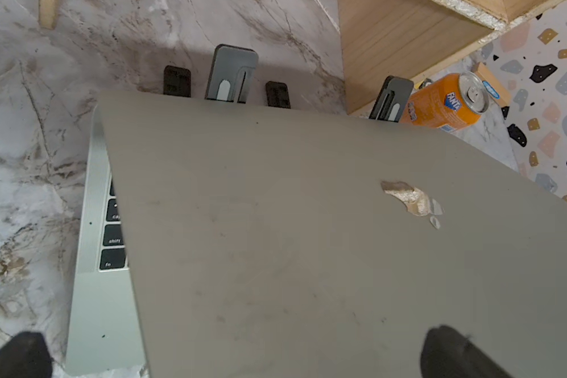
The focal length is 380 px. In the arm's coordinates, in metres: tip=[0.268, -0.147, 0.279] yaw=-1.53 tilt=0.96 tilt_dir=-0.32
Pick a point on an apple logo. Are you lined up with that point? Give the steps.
Apple logo: pixel (412, 200)
Spot straight below the gripper: (216, 346)
Gap right in the picture ≈ 0.136 m
Gap up in the picture ≈ 0.062 m
Picture right, in the arm's axes = (cos(yaw), sin(yaw)) = (cos(-1.53), sin(-1.53)) = (0.041, -0.999)
Picture up, in the arm's axes = (-sin(yaw), cos(yaw)) = (0.999, 0.041)
Move = gap right × picture right + gap up × picture up = 0.136 × (0.041, -0.999) + 0.062 × (0.999, 0.041) = (0.068, -0.133) m
Target = tip + move = (0.268, -0.147) + (0.068, -0.133) = (0.336, -0.280) m
Length of the move = √(0.068² + (-0.133)²) = 0.149 m
Lined up (within 0.02 m)? 0.149 ≥ 0.02, so no
